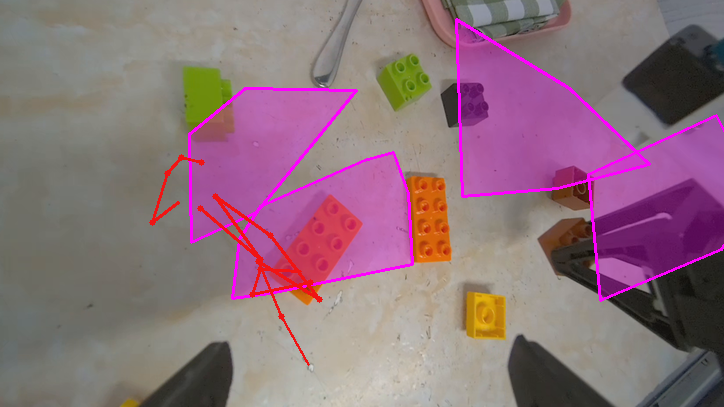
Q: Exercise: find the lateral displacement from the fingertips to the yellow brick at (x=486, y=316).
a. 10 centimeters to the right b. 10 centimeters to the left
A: a
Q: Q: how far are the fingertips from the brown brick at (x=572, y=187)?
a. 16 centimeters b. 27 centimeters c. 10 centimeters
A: b
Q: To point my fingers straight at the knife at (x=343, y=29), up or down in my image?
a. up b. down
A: a
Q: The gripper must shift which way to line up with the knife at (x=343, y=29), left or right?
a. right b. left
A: b
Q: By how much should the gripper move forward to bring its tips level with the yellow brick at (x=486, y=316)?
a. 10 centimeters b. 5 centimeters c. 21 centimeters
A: a
